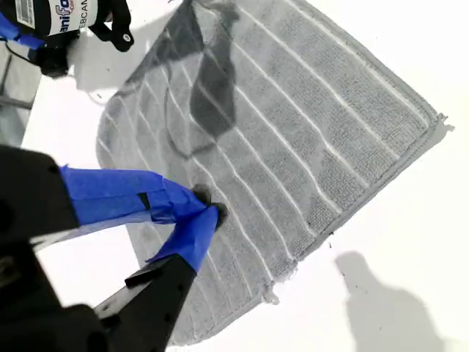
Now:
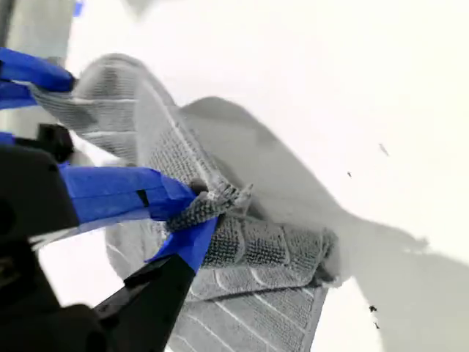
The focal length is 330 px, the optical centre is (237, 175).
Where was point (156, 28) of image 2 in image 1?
out of view
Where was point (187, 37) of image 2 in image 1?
out of view
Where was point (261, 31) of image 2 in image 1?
out of view
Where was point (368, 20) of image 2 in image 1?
out of view
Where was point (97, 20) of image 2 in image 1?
out of view
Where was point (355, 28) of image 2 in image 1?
out of view
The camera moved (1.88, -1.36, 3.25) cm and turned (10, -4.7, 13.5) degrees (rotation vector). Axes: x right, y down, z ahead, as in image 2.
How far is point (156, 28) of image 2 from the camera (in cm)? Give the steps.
Same point in image 1: out of view, so can't triangulate
Estimated depth ≈ 32.4 cm
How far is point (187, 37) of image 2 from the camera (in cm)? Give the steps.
Same point in image 1: out of view, so can't triangulate
Estimated depth ≈ 29.0 cm
